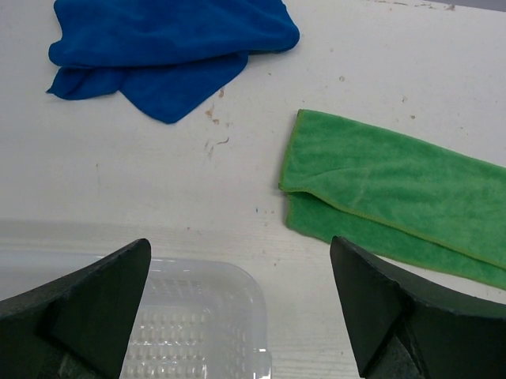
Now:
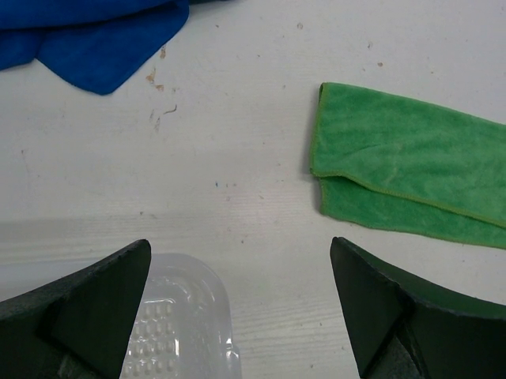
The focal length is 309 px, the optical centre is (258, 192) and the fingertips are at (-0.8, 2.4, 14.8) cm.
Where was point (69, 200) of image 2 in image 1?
[128, 210]
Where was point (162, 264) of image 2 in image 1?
[207, 273]
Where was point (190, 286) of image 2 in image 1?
[229, 297]
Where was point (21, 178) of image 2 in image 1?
[93, 187]
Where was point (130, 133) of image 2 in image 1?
[187, 158]
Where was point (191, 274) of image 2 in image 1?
[235, 284]
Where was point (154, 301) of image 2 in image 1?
[191, 309]
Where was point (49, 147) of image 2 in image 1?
[118, 163]
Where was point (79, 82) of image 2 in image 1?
[150, 112]
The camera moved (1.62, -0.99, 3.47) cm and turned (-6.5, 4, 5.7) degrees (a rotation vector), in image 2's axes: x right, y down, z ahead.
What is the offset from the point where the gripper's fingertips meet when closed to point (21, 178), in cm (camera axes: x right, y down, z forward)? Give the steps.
Same point in image 1: (93, 187)
Lens distortion: small
Without the rotation = (93, 187) rotated by (6.5, -4, -5.7) degrees = (62, 169)
Shift in x = 62 - 21 = 41 px
Pixels from centre = 62 - 258 = -196 px
Depth = (focal length * move right - pixels from centre * move ahead) / shift = (309 * 1.62 - (-196) * 3.47) / 41 = (500.58 - (-680.12)) / 41 = 1180.7 / 41 = 28.8 cm
Right of the camera ≈ -22.4 cm
Down from the camera ≈ -1.3 cm
From the fingertips = (right, down, depth) - fingertips = (-22.4, -1.3, 28.8) - (-0.8, 2.4, 14.8) = (-21.6, -3.7, 14.0) cm
Would closing now pinch that exact spot? no
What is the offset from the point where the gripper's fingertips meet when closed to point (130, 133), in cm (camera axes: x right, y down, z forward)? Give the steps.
Same point in image 1: (187, 158)
Lens distortion: small
Without the rotation = (187, 158) rotated by (6.5, -4, -5.7) degrees = (157, 130)
Shift in x = 157 - 130 = 27 px
Pixels from centre = 157 - 258 = -101 px
Depth = (focal length * move right - pixels from centre * move ahead) / shift = (309 * 1.62 - (-101) * 3.47) / 27 = (500.58 - (-350.47)) / 27 = 851.05 / 27 = 31.5 cm
Right of the camera = (x - centre x) * depth / focal length = (130 - 258) * 31.5 / 309 = -13.0 cm
Down from the camera = (y - centre y) * depth / focal length = (133 - 192) * 31.5 / 309 = -6.0 cm
From the fingertips = (right, down, depth) - fingertips = (-13.0, -6.0, 31.5) - (-0.8, 2.4, 14.8) = (-12.2, -8.4, 16.7) cm
Would closing now pinch that exact spot? no
